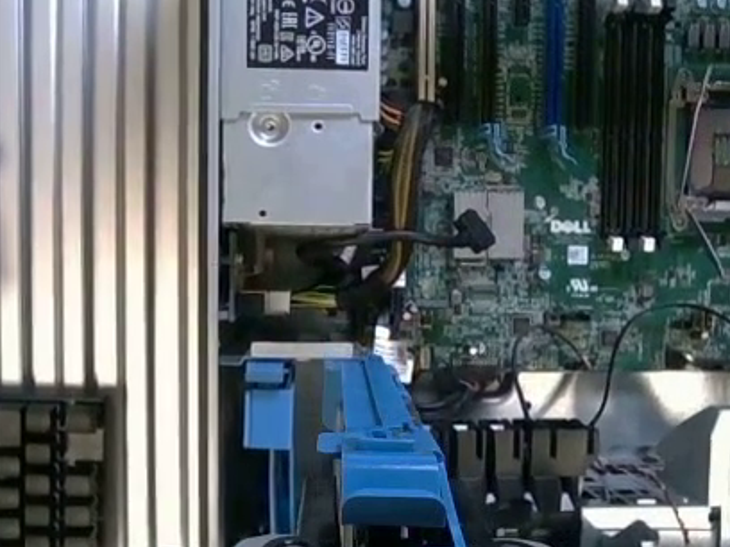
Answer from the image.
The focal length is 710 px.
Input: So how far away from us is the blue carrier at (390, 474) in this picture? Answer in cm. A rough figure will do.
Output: approximately 12 cm
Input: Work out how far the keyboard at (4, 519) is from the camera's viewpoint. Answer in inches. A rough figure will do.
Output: approximately 16 in
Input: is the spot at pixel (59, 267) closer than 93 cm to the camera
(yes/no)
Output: yes
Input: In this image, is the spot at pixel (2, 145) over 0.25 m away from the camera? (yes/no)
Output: yes
